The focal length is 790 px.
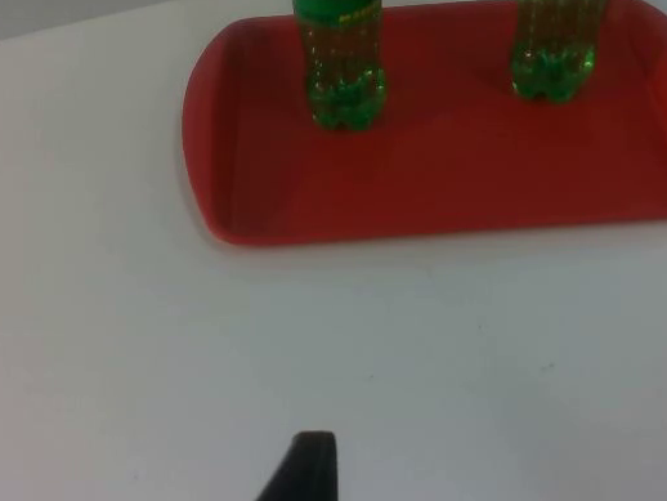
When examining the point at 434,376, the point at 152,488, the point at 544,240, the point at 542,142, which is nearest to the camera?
the point at 152,488

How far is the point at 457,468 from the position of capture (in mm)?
414

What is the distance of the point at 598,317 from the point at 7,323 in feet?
1.186

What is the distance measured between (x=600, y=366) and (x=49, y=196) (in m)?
0.389

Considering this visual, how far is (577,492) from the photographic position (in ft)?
1.314

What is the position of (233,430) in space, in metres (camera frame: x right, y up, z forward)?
(-0.055, -0.100, 0.438)

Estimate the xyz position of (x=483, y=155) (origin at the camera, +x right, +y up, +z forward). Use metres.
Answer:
(0.107, 0.068, 0.564)

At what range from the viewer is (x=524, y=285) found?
0.490 m

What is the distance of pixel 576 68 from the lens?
58.3cm

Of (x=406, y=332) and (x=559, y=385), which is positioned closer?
(x=559, y=385)

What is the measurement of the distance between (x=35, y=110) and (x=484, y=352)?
40.6 cm

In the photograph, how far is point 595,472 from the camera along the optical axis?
0.407 metres

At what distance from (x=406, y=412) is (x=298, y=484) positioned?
349 mm

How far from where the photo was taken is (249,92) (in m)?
0.629

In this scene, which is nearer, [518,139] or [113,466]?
[113,466]

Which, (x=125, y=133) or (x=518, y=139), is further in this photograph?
(x=125, y=133)

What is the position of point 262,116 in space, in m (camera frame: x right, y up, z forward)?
(-0.054, 0.102, 0.608)

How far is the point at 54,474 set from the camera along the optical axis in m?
0.429

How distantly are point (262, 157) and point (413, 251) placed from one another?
140 mm

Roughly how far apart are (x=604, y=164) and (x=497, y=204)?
85 mm

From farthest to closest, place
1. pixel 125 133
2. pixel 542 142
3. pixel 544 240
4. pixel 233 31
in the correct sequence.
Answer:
1. pixel 233 31
2. pixel 125 133
3. pixel 542 142
4. pixel 544 240

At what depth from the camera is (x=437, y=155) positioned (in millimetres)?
567

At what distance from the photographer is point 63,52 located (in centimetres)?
68.8
